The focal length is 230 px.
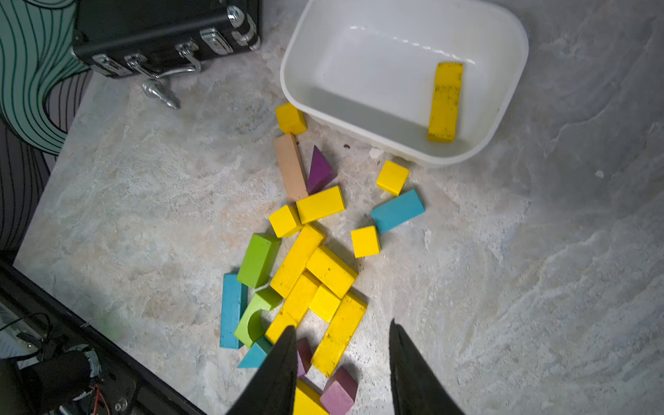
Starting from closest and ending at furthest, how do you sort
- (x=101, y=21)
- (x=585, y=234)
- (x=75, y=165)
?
(x=585, y=234) → (x=101, y=21) → (x=75, y=165)

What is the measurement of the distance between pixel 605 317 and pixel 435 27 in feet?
1.168

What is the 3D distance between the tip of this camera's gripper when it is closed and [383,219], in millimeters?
205

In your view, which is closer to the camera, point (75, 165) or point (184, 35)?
point (184, 35)

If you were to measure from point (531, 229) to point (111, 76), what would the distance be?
0.673m

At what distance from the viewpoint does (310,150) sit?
330 millimetres

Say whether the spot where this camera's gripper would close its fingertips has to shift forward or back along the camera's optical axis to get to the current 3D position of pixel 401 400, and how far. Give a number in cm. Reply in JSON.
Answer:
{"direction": "back", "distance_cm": 2.0}

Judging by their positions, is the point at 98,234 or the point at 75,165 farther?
the point at 75,165

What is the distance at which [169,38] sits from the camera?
0.337 m

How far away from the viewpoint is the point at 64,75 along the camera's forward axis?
450mm

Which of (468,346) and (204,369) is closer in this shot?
(468,346)

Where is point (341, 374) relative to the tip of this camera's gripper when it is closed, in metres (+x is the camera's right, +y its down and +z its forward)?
(0.004, 0.138, 0.183)

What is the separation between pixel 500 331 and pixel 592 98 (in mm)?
277

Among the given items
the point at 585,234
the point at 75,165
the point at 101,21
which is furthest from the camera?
the point at 75,165

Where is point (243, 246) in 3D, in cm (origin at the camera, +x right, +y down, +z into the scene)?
(-13.4, 5.6, 33.3)

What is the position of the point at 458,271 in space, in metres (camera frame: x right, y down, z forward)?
(0.145, 0.074, 0.279)

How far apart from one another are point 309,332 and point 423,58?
0.368 metres

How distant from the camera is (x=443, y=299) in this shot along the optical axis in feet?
0.916

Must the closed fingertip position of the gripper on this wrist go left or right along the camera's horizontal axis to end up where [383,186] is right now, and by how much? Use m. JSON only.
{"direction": "right", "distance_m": 0.055}

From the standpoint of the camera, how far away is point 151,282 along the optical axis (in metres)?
0.357

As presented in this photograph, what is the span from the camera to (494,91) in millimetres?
261

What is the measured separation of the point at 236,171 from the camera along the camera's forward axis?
1.143 feet

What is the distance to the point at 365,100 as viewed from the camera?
0.320 metres

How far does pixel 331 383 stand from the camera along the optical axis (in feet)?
0.886

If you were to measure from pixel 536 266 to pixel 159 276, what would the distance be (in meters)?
0.507

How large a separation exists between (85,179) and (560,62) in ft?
2.410

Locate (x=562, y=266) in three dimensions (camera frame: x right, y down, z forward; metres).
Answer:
(0.251, 0.064, 0.261)
